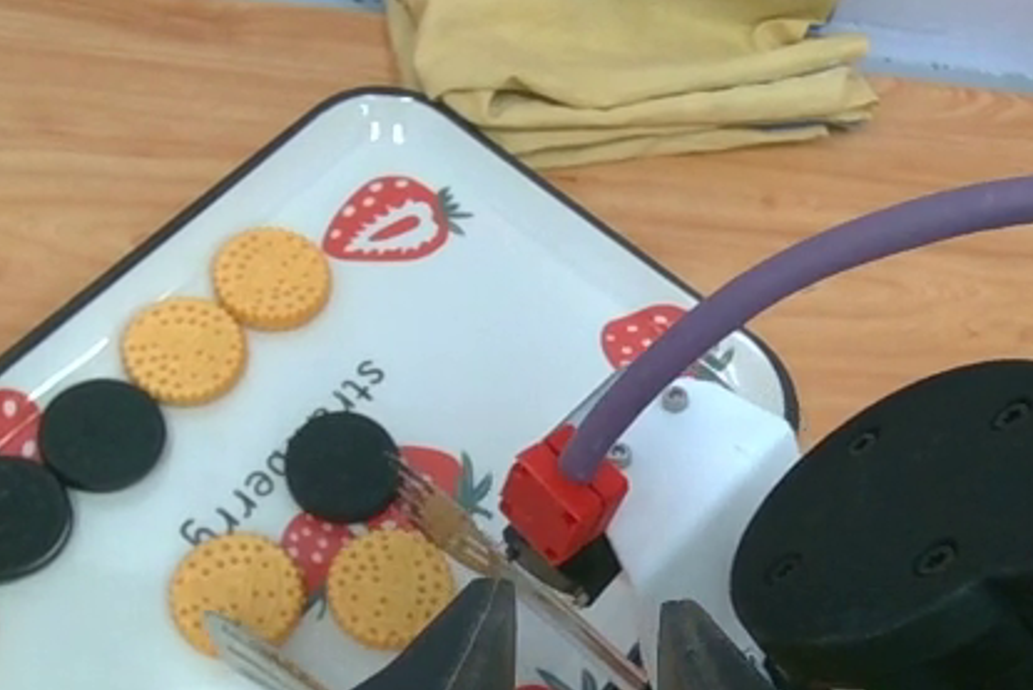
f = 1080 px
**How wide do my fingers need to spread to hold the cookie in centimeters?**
5

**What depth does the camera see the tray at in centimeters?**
49

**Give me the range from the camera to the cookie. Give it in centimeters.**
43

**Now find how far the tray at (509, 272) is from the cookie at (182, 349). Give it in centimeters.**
15

